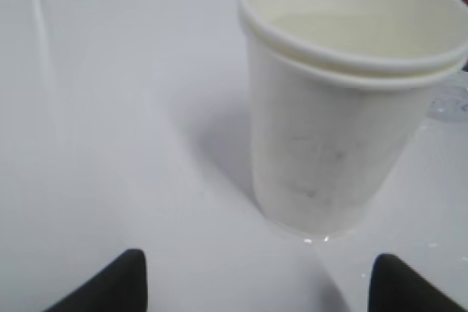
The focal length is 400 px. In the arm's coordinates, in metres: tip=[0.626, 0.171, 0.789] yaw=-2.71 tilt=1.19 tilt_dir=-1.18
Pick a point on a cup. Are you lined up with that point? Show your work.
Cup: at (352, 115)
Spot straight below the gripper: (256, 302)
Offset right in the image ≈ 0.022 m
Offset up in the image ≈ 0.028 m
Image right, in the arm's axes = (cos(yaw), sin(yaw)) = (cos(-2.71), sin(-2.71)) = (-0.908, -0.418)
Image up, in the arm's axes = (-sin(yaw), cos(yaw)) = (0.418, -0.908)
Move = offset right × image right + offset up × image up = 0.022 × (-0.908, -0.418) + 0.028 × (0.418, -0.908) = (-0.008, -0.035) m
Goal = tip + move = (0.626, 0.171) + (-0.008, -0.035) = (0.618, 0.136) m
Distance to move = √((-0.008)² + (-0.035)²) = 0.036 m
Lined up (within 0.02 m)? 0.036 ≥ 0.02, so no
